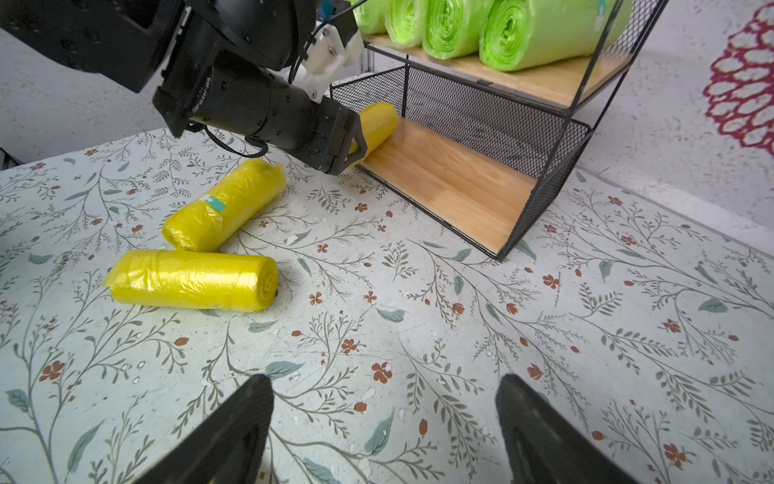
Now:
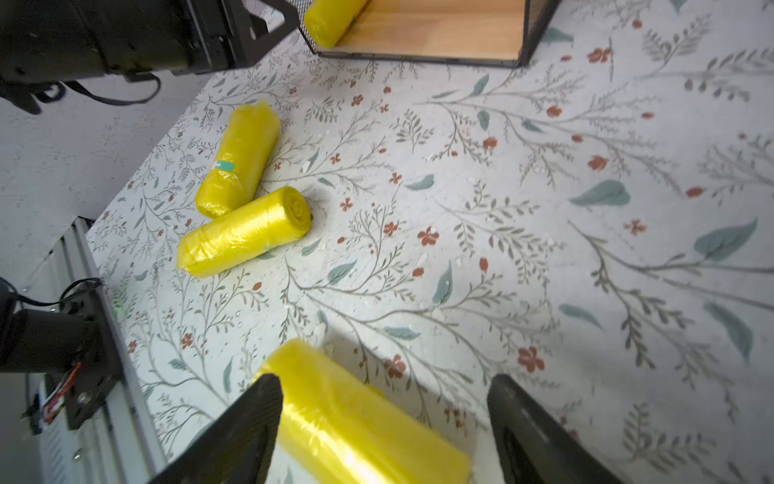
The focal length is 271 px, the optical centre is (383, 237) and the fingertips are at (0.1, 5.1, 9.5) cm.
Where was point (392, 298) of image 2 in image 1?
[324, 425]
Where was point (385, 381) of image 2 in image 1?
out of view
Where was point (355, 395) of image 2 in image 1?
out of view
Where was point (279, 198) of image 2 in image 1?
[258, 267]
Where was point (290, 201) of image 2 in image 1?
[266, 274]
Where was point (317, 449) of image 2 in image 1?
out of view
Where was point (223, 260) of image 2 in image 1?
[161, 298]
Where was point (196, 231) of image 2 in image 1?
[148, 254]
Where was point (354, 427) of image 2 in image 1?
out of view
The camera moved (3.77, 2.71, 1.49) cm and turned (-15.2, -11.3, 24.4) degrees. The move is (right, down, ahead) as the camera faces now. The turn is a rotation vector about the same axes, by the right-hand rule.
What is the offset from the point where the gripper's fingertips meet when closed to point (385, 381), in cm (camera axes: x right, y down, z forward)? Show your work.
In image 1: out of view, so can't triangulate
Estimated depth ≈ 19.4 cm
Right of the camera ≈ 0.1 cm
Down from the camera ≈ 9.6 cm
Offset = (right, down, depth) − fingertips = (0.1, 9.6, 19.4) − (0.1, 5.1, 9.5) = (0.0, 4.5, 9.9) cm
If I closed now, would that point be between the fingertips? no
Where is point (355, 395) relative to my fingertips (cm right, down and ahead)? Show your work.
In image 1: out of view, so can't triangulate
Estimated depth ≈ 16.1 cm
Right of the camera ≈ -1.7 cm
Down from the camera ≈ 8.8 cm
Offset = (right, down, depth) − fingertips = (-1.7, 8.8, 16.1) − (0.1, 5.1, 9.5) = (-1.8, 3.7, 6.6) cm
If I closed now, would that point be between the fingertips? no
